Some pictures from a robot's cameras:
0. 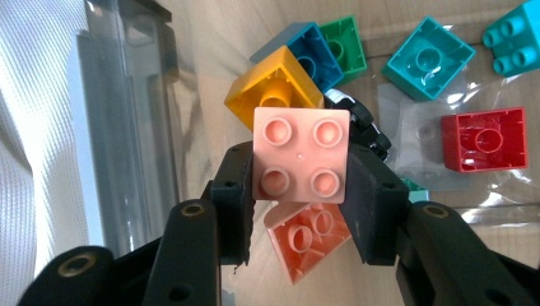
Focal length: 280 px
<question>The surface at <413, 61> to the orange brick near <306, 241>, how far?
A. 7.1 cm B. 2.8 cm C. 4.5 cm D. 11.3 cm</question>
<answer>D</answer>
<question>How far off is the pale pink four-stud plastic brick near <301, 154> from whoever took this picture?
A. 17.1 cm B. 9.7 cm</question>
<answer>B</answer>
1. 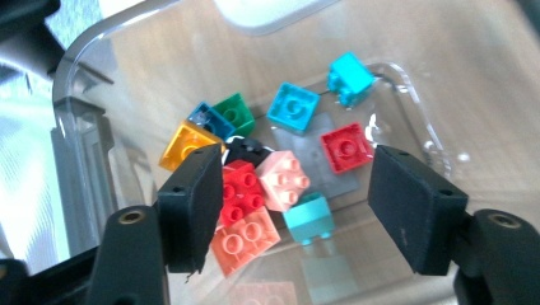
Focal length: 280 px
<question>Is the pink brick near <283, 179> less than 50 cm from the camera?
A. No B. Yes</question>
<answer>B</answer>
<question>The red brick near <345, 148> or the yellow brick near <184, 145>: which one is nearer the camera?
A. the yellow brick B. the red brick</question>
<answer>A</answer>
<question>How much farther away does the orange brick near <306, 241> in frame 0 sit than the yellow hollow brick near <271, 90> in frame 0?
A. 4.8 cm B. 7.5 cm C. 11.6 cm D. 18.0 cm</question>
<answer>A</answer>
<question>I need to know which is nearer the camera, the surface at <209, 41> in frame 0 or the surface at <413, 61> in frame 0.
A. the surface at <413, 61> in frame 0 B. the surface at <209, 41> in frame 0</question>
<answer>A</answer>
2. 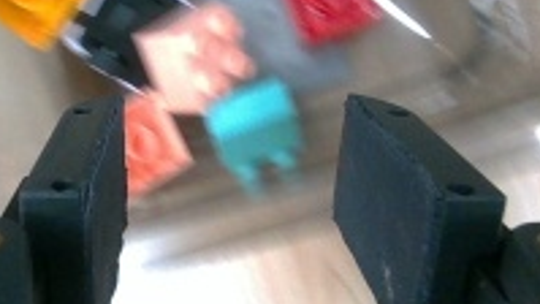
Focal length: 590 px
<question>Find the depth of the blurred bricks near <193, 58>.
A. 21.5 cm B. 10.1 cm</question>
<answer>A</answer>
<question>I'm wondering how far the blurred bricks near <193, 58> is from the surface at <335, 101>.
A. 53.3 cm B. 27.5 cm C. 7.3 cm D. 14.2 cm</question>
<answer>C</answer>
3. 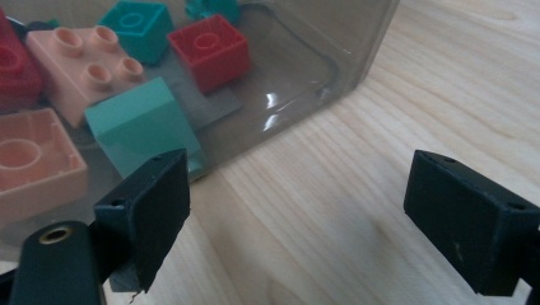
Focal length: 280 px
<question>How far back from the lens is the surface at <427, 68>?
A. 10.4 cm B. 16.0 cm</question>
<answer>B</answer>
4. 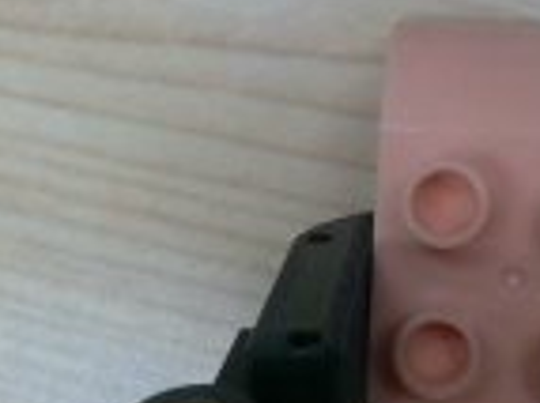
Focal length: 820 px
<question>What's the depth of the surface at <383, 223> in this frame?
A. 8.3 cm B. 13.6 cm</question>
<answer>A</answer>
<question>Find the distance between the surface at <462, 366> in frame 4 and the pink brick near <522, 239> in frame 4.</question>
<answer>1.5 cm</answer>
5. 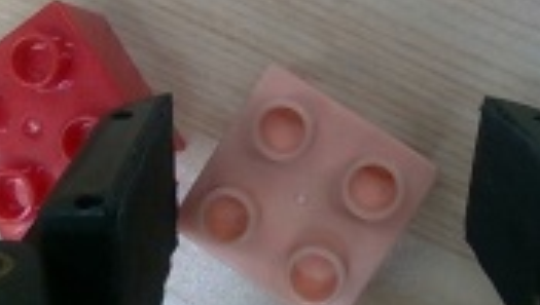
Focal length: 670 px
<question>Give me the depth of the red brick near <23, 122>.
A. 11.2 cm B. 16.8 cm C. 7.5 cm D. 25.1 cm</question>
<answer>A</answer>
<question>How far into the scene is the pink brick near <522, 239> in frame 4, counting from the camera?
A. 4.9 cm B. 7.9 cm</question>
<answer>B</answer>
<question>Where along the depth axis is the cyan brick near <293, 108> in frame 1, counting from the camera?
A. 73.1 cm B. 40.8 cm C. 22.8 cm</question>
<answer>C</answer>
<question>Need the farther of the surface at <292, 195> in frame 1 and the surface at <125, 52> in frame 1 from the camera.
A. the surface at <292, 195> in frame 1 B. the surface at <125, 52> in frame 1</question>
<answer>B</answer>
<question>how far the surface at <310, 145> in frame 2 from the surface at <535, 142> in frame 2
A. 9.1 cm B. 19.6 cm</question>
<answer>A</answer>
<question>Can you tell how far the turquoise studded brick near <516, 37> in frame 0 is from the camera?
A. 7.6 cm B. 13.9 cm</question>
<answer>B</answer>
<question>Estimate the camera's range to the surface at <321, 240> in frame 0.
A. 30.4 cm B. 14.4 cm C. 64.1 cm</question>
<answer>B</answer>
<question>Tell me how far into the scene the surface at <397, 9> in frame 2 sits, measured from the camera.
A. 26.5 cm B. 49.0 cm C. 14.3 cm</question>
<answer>A</answer>
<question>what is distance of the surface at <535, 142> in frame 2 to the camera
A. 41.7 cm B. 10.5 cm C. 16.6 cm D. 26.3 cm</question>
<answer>D</answer>
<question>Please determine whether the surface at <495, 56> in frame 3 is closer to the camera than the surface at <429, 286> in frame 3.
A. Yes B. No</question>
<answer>B</answer>
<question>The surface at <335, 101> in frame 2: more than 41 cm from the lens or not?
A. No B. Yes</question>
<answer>A</answer>
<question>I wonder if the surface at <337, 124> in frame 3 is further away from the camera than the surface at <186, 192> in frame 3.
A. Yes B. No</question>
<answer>A</answer>
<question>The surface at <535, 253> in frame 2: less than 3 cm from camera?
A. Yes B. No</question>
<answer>B</answer>
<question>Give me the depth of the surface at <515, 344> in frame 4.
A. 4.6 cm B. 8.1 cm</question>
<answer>B</answer>
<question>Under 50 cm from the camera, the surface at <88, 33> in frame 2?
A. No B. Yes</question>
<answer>B</answer>
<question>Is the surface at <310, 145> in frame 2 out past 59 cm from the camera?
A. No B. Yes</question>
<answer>A</answer>
